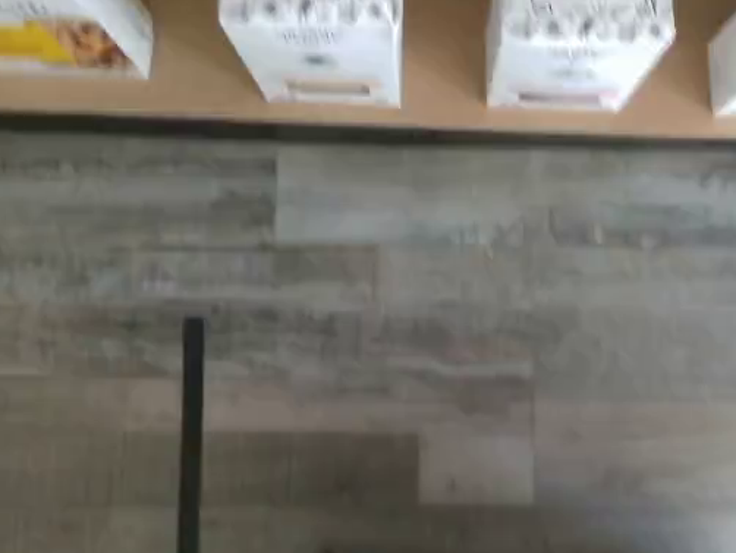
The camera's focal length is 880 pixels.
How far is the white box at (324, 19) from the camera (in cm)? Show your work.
Physical size ≈ 12.3 cm
Edge pixels: (221, 14), (401, 23)
Size in the image = √((401 - 221)² + (23 - 14)²) = 180 px
Distance = focal length · physical size / size in the image = 880 · 12.3 / 180 = 60.1 cm
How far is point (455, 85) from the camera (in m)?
0.792
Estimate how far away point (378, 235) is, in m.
0.843
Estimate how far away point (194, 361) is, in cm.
81.9
